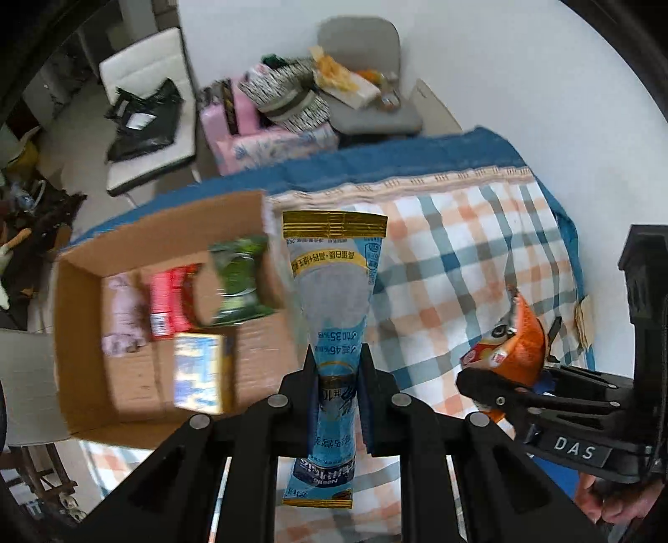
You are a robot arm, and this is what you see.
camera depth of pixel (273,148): 92.8 centimetres
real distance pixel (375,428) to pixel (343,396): 3.1 centimetres
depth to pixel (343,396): 9.8 centimetres
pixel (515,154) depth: 45.3 centimetres
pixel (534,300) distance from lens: 40.4 centimetres
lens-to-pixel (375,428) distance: 6.9 centimetres
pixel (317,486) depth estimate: 10.0 centimetres
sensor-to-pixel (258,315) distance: 29.2 centimetres
